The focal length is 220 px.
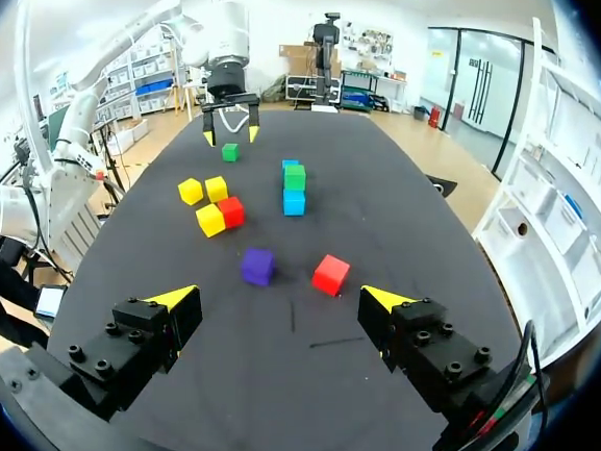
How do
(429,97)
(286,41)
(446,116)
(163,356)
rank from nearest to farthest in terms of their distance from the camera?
(163,356), (286,41), (446,116), (429,97)

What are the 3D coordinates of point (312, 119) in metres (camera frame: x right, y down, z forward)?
(0.047, -0.367, 0.701)

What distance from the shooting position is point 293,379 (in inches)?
6.62

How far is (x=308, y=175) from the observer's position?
1.365ft

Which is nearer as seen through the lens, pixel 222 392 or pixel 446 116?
pixel 222 392

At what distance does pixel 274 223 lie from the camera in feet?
1.04

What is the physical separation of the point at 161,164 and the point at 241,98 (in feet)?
0.81

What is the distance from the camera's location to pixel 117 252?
25.0 centimetres

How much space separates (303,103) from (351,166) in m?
3.43

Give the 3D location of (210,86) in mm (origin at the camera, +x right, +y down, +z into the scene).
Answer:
(-174, -272, 345)

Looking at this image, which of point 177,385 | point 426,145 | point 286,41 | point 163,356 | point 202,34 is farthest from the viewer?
point 286,41

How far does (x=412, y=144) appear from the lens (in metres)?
2.66

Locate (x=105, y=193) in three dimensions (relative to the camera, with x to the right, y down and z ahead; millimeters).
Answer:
(-1969, -295, 1566)

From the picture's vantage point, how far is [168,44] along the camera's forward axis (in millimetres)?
2623

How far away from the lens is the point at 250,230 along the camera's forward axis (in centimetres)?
30.5

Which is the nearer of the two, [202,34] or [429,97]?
[202,34]

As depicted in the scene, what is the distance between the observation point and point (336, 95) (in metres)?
3.23

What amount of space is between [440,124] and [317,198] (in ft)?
15.28

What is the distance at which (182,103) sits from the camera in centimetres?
347.1

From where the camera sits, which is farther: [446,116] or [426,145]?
[446,116]

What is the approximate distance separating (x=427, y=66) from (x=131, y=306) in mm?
5485

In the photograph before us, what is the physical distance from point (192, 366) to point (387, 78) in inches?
188.98

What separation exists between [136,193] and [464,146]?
4.47m
